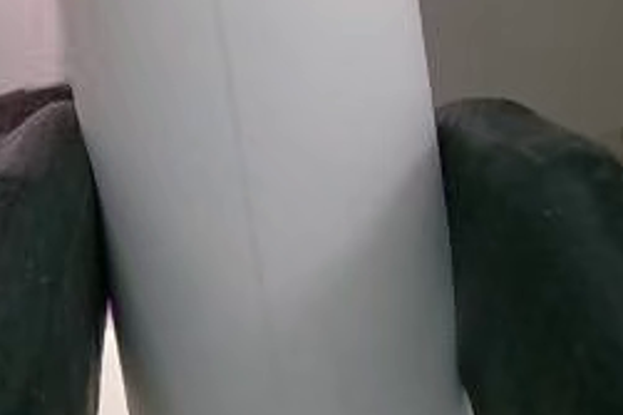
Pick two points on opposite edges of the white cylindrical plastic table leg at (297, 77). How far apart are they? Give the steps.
Real span: about 3.0 cm
Edge pixels: (77, 110), (426, 59)
Span in pixels = sqrt((426 - 77)^2 + (110 - 59)^2) = 353 px
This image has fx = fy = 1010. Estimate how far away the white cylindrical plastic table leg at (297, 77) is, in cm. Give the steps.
Depth = focal length * real span / span in pixels = 1010 * 3.0 / 353 = 8.6 cm
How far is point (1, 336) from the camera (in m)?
0.063
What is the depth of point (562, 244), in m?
0.068
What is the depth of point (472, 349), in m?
0.081
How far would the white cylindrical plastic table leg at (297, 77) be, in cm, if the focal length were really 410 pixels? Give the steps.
Depth = focal length * real span / span in pixels = 410 * 3.0 / 353 = 3.5 cm
